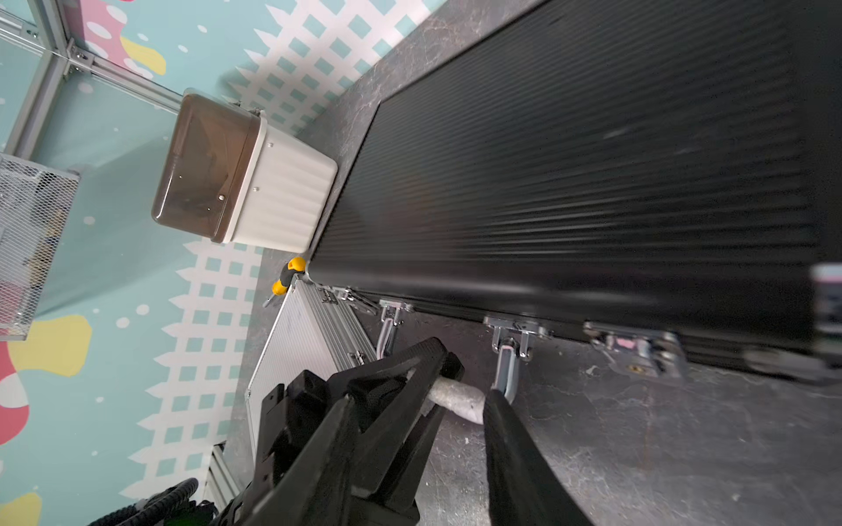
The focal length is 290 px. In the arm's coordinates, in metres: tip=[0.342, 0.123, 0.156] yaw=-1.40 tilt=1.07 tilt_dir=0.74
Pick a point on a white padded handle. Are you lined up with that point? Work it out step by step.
White padded handle: at (456, 401)
Spot straight below the gripper: (574, 400)
Offset right in the picture ≈ -0.027 m
Offset up in the picture ≈ 0.003 m
Picture right, in the arm's axes = (cos(yaw), sin(yaw)) = (cos(-1.40), sin(-1.40)) = (0.170, -0.985)
Picture up, in the arm's axes = (-sin(yaw), cos(yaw)) = (0.985, 0.170)
Move = offset right × picture right + offset up × picture up = -0.027 × (0.170, -0.985) + 0.003 × (0.985, 0.170) = (-0.002, 0.027) m
Target = tip + move = (0.342, 0.123) + (-0.002, 0.027) = (0.340, 0.150) m
Length of the move = √((-0.002)² + 0.027²) = 0.027 m
Lined up (within 0.02 m)? 0.027 ≥ 0.02, so no
